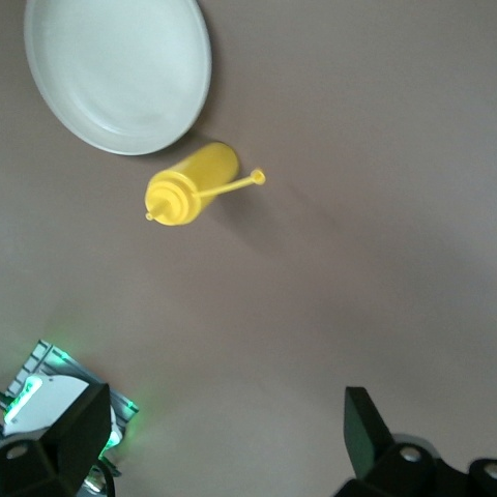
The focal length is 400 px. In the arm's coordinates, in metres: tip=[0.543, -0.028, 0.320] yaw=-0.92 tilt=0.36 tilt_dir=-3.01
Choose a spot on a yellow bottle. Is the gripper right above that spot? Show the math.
Yellow bottle: at (179, 192)
Where the gripper would land: (296, 186)
Offset right in the image ≈ -0.084 m
Offset up in the image ≈ 0.032 m
Image right, in the arm's axes = (cos(yaw), sin(yaw)) = (cos(-0.92), sin(-0.92)) = (0.606, -0.796)
Image up, in the arm's axes = (-sin(yaw), cos(yaw)) = (0.796, 0.606)
Move = offset right × image right + offset up × image up = -0.084 × (0.606, -0.796) + 0.032 × (0.796, 0.606) = (-0.025, 0.086) m
New position = tip + move = (0.543, -0.028) + (-0.025, 0.086) = (0.518, 0.058) m
Length of the move = √((-0.025)² + 0.086²) = 0.090 m
Lined up (within 0.02 m)? 0.090 ≥ 0.02, so no
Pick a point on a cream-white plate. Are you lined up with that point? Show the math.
Cream-white plate: at (120, 67)
Where the gripper would land: (296, 186)
Offset right in the image ≈ -0.194 m
Offset up in the image ≈ 0.125 m
Image right, in the arm's axes = (cos(yaw), sin(yaw)) = (cos(-0.92), sin(-0.92)) = (0.606, -0.796)
Image up, in the arm's axes = (-sin(yaw), cos(yaw)) = (0.796, 0.606)
Move = offset right × image right + offset up × image up = -0.194 × (0.606, -0.796) + 0.125 × (0.796, 0.606) = (-0.018, 0.230) m
New position = tip + move = (0.543, -0.028) + (-0.018, 0.230) = (0.525, 0.202) m
Length of the move = √((-0.018)² + 0.230²) = 0.231 m
Lined up (within 0.02 m)? 0.231 ≥ 0.02, so no
